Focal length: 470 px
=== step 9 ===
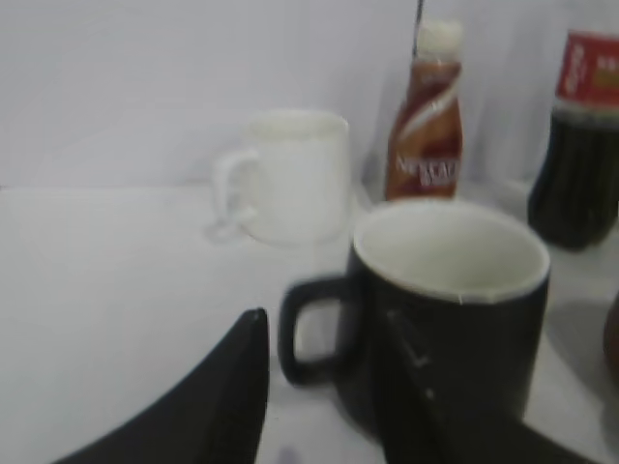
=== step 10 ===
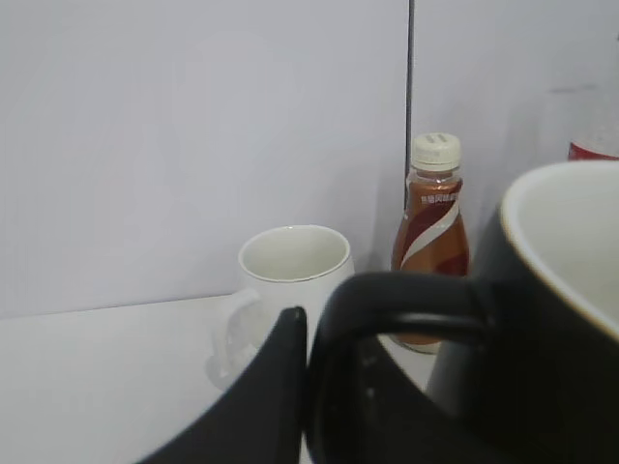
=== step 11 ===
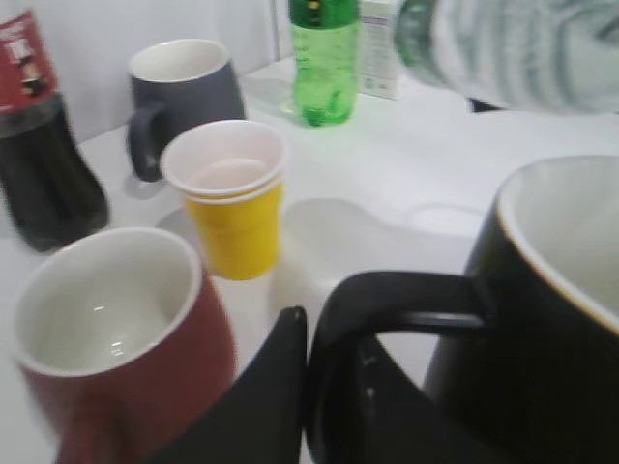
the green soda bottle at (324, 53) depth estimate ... 410 millimeters.
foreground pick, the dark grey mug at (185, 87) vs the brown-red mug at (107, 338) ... The brown-red mug.
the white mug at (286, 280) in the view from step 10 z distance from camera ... 311 millimeters.
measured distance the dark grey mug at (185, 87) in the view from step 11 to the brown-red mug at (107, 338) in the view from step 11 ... 195 millimeters.
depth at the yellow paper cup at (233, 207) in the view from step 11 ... 261 millimeters.
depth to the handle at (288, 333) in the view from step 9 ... 205 millimeters.
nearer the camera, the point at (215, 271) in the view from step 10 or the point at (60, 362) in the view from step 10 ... The point at (60, 362) in the view from step 10.
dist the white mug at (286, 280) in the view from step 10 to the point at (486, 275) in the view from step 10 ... 230 millimeters.
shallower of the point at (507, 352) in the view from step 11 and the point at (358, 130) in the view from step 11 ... The point at (507, 352) in the view from step 11.
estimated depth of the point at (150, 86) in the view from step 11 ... 363 millimeters.
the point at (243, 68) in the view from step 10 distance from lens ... 371 millimeters.
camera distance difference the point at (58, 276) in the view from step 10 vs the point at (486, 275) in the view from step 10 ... 338 millimeters.
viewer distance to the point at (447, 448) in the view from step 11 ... 64 millimeters.
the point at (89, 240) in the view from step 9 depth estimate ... 370 millimeters.
